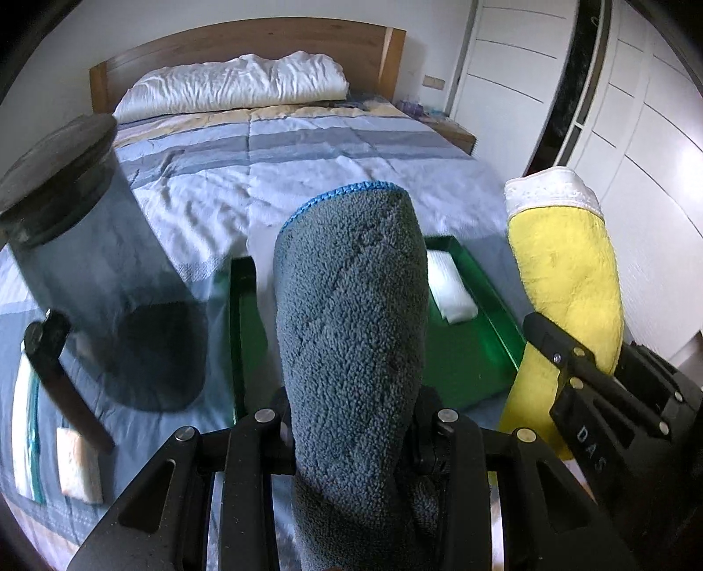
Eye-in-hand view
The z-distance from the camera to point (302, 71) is 80 cm.
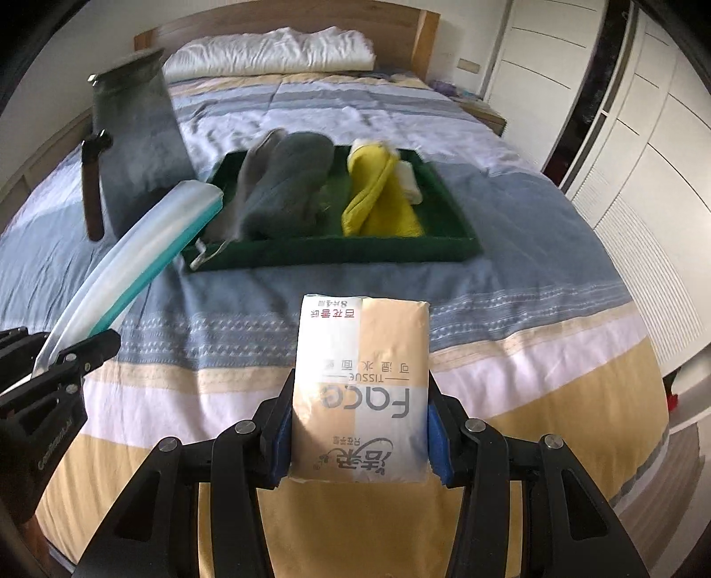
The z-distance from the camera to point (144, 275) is 15 cm.
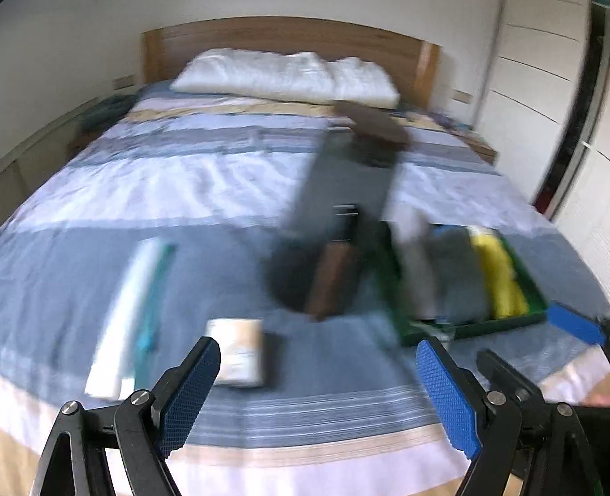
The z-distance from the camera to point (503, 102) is 135 cm.
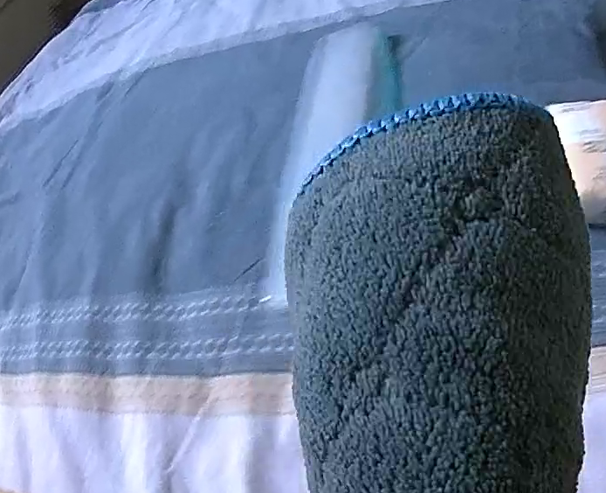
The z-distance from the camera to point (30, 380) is 31 cm.
